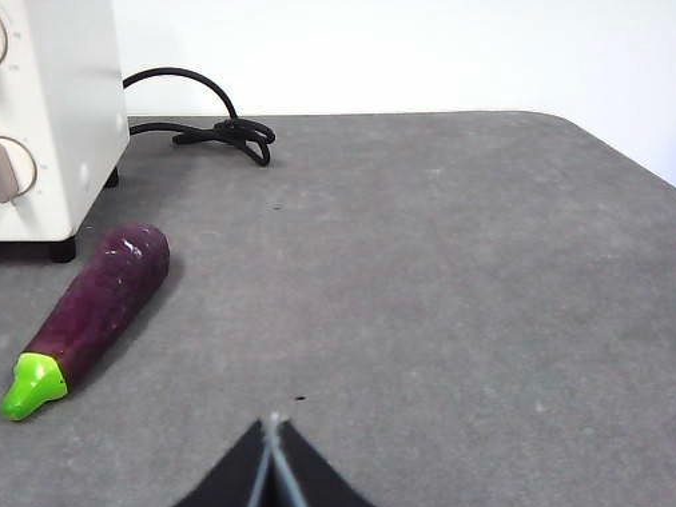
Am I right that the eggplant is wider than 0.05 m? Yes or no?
no

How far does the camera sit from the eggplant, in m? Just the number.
0.328

